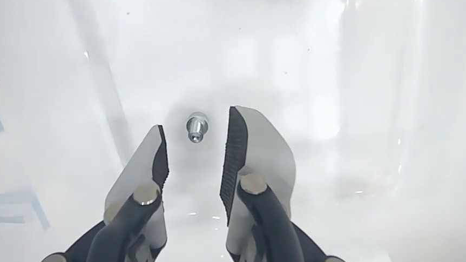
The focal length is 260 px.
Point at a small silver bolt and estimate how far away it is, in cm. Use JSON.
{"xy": [196, 125], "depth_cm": 14.9}
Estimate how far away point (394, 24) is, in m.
0.130
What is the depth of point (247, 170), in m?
0.094
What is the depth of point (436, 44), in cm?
13.2
